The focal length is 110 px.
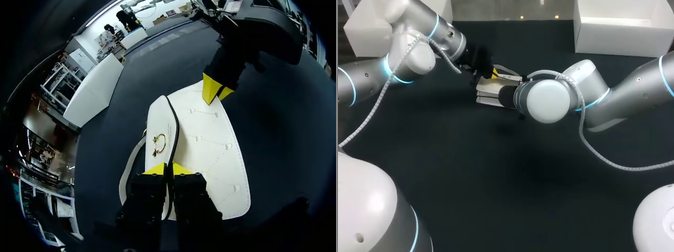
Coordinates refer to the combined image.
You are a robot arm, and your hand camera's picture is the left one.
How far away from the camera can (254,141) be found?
14.6 centimetres

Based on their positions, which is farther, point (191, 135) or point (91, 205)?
point (91, 205)

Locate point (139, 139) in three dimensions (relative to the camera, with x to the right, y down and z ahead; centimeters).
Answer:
(-6.8, 3.6, 26.0)

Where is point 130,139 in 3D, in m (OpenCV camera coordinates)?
(-0.097, 0.037, 0.276)

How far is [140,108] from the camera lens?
31.6 centimetres

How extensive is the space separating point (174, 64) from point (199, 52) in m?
0.109

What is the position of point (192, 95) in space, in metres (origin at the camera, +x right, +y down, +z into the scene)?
(0.040, -0.047, 0.172)

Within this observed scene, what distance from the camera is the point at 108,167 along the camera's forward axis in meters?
0.263

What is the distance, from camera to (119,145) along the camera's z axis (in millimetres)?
284

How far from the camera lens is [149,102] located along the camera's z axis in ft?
1.031

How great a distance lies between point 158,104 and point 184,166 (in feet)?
0.375

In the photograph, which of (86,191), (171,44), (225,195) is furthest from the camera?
(171,44)

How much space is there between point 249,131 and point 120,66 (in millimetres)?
764

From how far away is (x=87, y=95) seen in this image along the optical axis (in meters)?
0.370

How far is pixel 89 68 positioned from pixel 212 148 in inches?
200.90

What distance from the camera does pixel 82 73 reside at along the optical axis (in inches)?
114.57

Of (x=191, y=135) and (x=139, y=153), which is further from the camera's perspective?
(x=139, y=153)

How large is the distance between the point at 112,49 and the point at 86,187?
17.628 ft

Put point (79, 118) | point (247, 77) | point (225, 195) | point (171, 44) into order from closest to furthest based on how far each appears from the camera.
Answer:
point (225, 195) < point (247, 77) < point (79, 118) < point (171, 44)

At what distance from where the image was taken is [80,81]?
9.013 ft

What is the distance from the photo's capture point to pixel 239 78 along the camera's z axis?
0.215 m

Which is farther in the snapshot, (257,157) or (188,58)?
(188,58)

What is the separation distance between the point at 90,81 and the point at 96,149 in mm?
284
